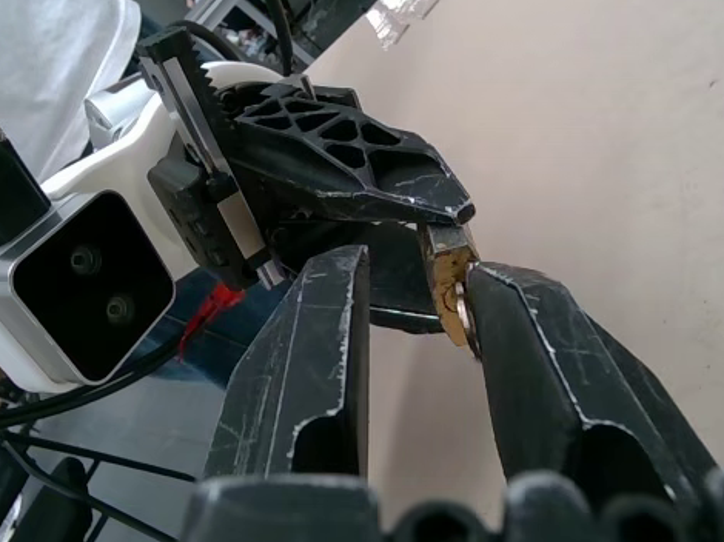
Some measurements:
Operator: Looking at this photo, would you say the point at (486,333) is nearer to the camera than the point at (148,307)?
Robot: Yes
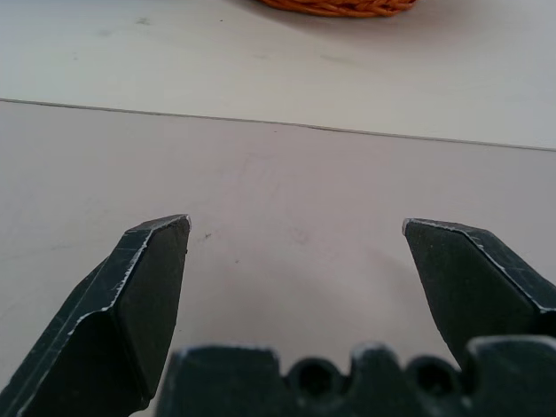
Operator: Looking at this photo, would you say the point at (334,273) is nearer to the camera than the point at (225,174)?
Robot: Yes
